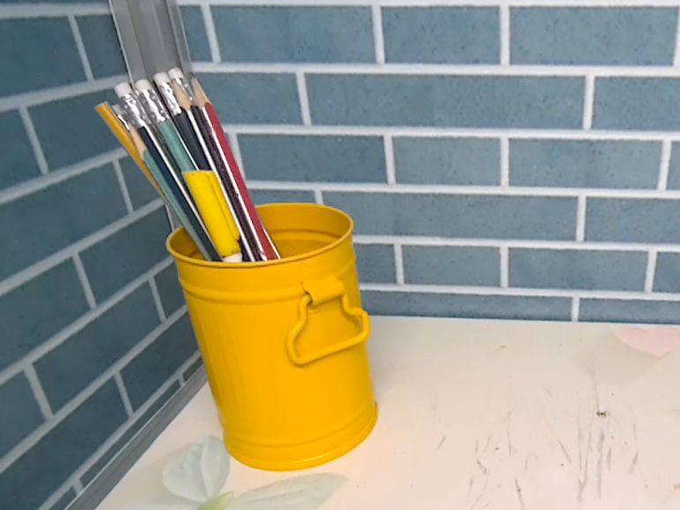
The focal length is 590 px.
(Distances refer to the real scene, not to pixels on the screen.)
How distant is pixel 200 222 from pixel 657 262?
0.354 metres

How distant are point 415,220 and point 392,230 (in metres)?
0.023

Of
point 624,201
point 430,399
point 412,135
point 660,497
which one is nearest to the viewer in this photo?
point 660,497

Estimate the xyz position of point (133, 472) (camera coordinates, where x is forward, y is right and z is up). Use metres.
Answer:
(0.392, -0.115, -0.123)

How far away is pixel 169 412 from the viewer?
1.609ft

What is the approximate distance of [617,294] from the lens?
0.484 metres

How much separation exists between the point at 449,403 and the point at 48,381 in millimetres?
250

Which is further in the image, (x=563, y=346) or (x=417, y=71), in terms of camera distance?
(x=417, y=71)

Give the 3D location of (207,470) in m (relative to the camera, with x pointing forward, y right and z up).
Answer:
(0.381, -0.074, -0.122)

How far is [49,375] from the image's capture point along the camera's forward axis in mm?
436

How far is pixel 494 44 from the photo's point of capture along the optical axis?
1.498 ft

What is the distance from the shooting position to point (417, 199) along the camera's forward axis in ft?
1.707

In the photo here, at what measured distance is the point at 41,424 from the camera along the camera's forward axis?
42.6 cm

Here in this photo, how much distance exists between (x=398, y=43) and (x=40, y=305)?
292mm

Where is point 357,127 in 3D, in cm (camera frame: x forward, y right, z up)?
(51.8, 2.1, 9.5)

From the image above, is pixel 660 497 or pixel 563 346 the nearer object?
pixel 660 497

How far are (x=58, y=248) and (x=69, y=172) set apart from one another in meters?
0.047

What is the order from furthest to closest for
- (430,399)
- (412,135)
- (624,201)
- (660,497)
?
(412,135), (624,201), (430,399), (660,497)

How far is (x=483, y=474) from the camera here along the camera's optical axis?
1.079ft

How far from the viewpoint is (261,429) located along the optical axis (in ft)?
1.186

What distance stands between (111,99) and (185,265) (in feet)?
0.637

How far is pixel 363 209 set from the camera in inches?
21.29

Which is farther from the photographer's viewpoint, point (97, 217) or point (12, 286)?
point (97, 217)
